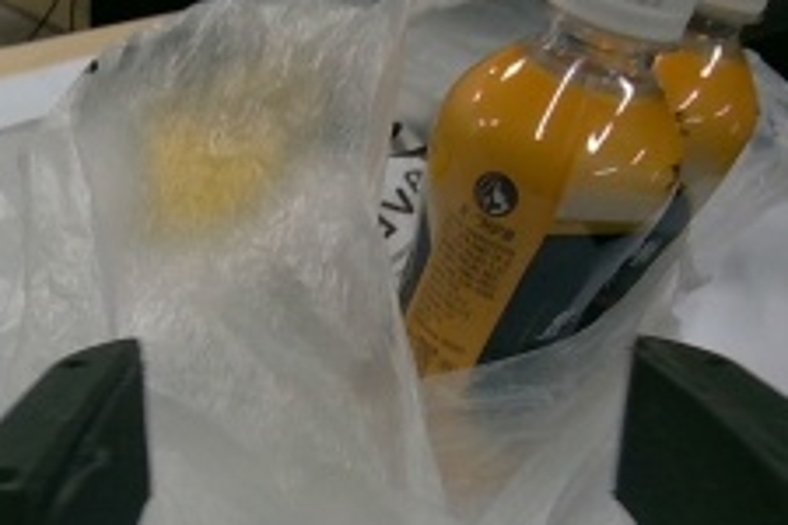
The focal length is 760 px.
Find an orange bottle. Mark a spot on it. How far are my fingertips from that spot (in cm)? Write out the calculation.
Where the fingertips would meet: pixel (376, 390), depth ≈ 11.4 cm
Orange bottle: pixel (555, 145), depth ≈ 16.5 cm
Ahead = object depth − fingertip depth = 16.5 − 11.4 = 5.1 cm
Right of the fingertips ≈ 4.3 cm
Down from the fingertips ≈ -5.0 cm
Straight-line distance = √(ahead² + right² + down²) = √(5.1² + 4.3² + (-5.0)²) = 8.3 cm
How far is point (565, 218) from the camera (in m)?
0.170
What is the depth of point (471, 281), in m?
0.190
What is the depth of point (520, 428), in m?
0.225
